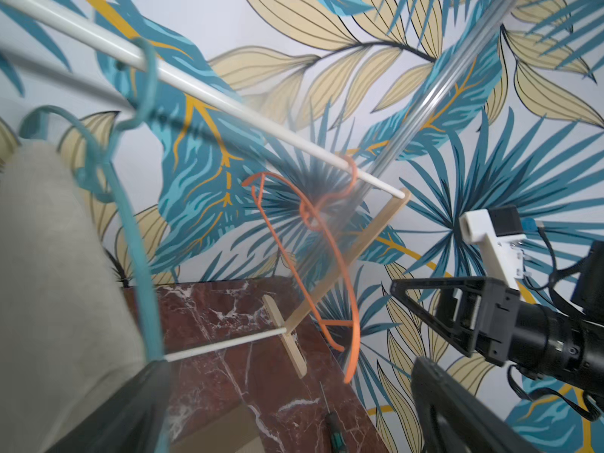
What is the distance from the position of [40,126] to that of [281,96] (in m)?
0.35

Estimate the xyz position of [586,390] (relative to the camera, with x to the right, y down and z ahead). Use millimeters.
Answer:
(246, 133, 233)

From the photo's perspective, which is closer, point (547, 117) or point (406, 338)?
point (547, 117)

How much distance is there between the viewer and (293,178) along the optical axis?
625 mm

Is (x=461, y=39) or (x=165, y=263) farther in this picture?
(x=461, y=39)

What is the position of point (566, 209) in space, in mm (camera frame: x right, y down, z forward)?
(506, -31, 513)

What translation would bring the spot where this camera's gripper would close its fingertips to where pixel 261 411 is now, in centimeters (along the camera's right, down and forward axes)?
(-7.8, 29.7, 41.2)

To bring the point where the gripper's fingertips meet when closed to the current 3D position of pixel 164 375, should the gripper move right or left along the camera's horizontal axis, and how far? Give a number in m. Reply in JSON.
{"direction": "left", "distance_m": 0.045}

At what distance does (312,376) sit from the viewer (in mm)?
647

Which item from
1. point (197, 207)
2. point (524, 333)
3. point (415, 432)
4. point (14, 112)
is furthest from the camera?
point (415, 432)

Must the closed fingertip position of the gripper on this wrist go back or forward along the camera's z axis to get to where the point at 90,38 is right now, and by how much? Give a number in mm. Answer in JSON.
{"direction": "forward", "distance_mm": 46}

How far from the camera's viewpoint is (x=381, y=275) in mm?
742

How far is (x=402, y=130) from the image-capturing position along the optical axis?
2.347 feet

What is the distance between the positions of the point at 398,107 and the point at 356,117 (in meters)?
0.14

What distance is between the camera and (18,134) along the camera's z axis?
0.29 metres

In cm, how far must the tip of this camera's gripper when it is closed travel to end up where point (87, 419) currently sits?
6.0

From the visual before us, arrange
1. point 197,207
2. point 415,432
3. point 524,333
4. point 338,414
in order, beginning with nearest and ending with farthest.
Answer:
point 524,333 → point 197,207 → point 338,414 → point 415,432

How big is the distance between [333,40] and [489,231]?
389mm

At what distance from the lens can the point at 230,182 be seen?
523 millimetres

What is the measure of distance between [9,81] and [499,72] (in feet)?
2.85

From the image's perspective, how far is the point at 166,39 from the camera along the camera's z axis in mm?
320

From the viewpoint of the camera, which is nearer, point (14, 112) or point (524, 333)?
point (524, 333)

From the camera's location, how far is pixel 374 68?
544 mm

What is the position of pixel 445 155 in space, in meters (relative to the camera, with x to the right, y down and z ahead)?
(0.362, -0.168, 0.663)

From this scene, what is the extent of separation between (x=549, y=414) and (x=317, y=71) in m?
0.75

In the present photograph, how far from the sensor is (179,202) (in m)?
0.48

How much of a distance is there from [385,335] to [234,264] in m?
0.46
